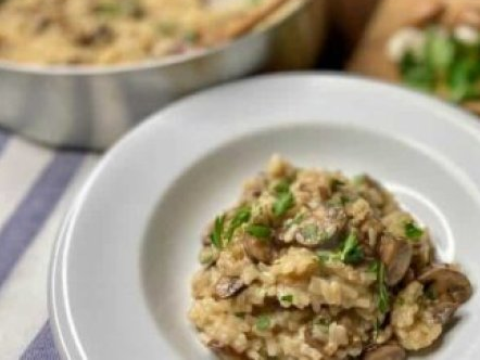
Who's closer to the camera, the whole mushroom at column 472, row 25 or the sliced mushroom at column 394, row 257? sliced mushroom
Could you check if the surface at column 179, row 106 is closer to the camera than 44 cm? No
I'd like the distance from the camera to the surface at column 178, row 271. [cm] 83.2
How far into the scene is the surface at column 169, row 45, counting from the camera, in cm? 95.6
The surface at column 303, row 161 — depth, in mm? 907
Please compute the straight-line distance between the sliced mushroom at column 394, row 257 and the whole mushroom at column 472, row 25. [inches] 11.8
